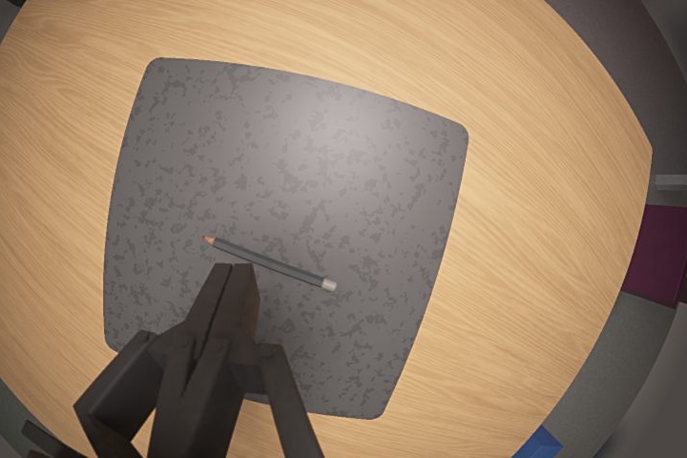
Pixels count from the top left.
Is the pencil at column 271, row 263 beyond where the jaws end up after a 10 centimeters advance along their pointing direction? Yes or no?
no
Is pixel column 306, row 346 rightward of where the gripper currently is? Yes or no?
yes
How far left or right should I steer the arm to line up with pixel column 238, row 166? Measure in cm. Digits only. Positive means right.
-2.9
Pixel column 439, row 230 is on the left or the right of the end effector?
right
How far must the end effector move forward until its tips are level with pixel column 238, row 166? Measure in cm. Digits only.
11.4
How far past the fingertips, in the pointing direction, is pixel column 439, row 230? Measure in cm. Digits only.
9.9
